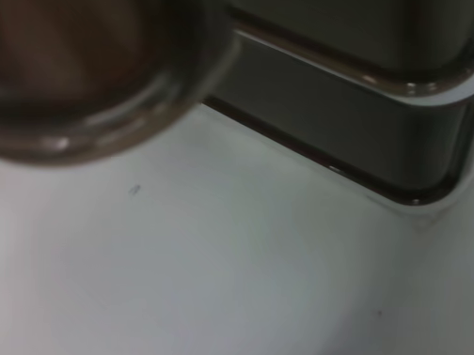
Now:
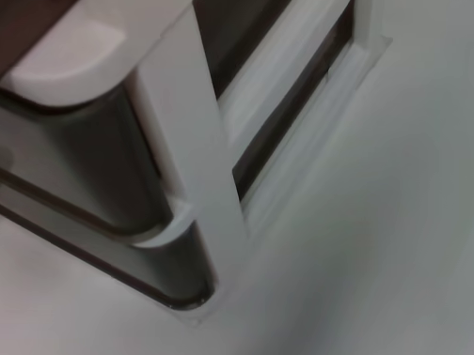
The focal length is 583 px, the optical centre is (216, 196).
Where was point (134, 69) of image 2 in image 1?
out of view
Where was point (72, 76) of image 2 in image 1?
out of view
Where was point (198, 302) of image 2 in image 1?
[438, 196]
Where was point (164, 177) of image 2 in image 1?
out of view
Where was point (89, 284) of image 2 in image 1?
[277, 169]
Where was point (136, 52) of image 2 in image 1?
out of view
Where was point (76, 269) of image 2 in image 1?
[259, 150]
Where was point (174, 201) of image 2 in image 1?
out of view
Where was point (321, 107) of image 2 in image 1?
out of view
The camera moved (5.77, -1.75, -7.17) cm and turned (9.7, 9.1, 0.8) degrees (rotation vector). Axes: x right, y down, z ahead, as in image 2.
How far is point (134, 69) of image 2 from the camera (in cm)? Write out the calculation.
Match in image 1: out of view, so can't triangulate
Depth ≈ 15.8 cm
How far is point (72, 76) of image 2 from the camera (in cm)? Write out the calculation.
Match in image 1: out of view, so can't triangulate
Depth ≈ 14.6 cm
